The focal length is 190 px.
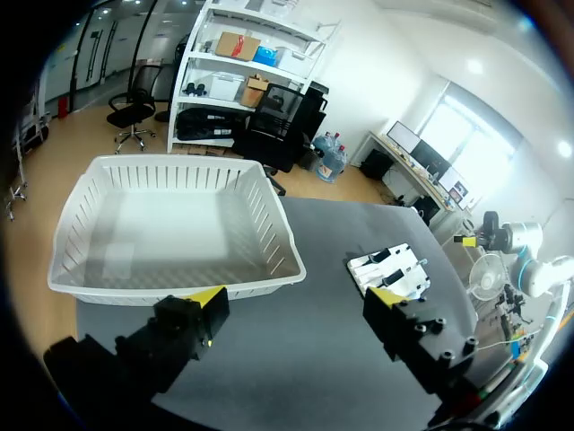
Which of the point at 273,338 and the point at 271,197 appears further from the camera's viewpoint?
the point at 271,197

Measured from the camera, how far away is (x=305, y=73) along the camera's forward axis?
1.364 m

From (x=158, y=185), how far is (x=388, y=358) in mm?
537

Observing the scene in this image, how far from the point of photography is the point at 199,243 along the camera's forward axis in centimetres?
27.1

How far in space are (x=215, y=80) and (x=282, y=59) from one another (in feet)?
1.997

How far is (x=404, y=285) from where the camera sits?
393 millimetres

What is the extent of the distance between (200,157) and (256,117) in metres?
1.410

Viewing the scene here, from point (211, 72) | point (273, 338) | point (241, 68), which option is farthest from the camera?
point (241, 68)

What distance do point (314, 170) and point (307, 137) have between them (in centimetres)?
86.3

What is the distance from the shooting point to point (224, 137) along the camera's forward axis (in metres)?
1.652

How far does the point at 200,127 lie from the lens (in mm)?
1477

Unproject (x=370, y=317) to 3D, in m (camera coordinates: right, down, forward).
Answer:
(0.044, 0.057, 0.094)

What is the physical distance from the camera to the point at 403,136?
7.989 feet

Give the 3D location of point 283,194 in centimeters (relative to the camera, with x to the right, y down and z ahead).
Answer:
(-10.2, -22.2, 166.7)

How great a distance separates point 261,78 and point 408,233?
1.604m

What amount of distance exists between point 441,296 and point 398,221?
327 mm

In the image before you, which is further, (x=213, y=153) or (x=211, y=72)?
(x=213, y=153)

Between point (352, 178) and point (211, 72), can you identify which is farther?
point (352, 178)

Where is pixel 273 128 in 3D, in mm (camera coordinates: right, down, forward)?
(-195, -829, 1584)

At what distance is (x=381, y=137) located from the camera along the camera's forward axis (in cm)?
259.1

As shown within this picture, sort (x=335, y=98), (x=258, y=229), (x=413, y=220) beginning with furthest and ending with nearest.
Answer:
(x=335, y=98) > (x=413, y=220) > (x=258, y=229)

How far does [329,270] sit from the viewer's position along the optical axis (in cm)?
34.4

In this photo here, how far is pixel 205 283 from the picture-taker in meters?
0.233
